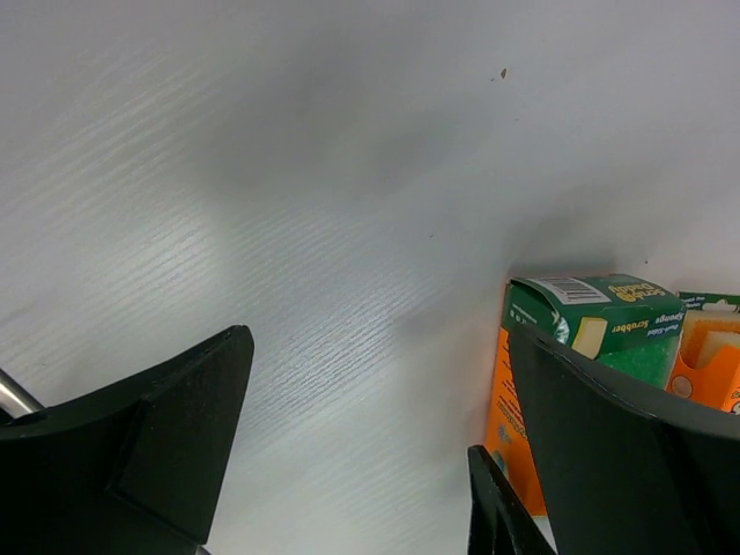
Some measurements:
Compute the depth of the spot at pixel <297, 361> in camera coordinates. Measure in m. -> 0.232 metres.
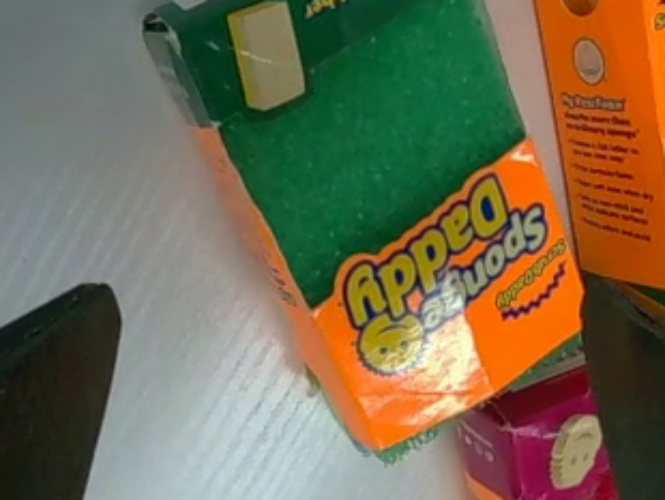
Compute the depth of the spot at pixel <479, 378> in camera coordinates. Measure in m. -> 0.213 metres.
